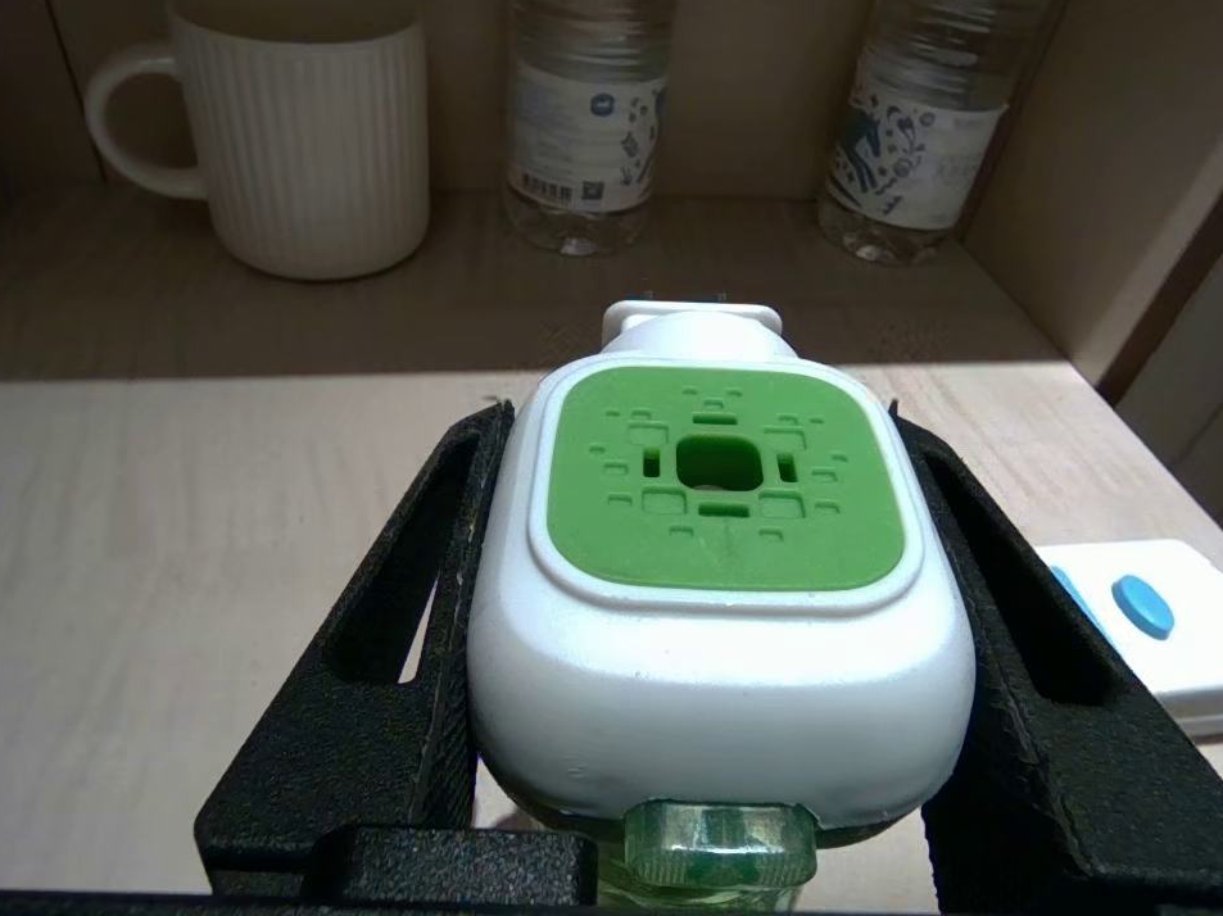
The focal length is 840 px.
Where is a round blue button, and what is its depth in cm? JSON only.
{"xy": [1141, 603], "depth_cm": 22.5}
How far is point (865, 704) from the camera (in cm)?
7.2
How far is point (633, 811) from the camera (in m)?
0.074
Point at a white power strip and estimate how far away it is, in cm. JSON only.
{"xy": [1187, 631], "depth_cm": 22.3}
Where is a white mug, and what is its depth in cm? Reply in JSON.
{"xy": [297, 64], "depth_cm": 28.7}
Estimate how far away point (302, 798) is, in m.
0.067
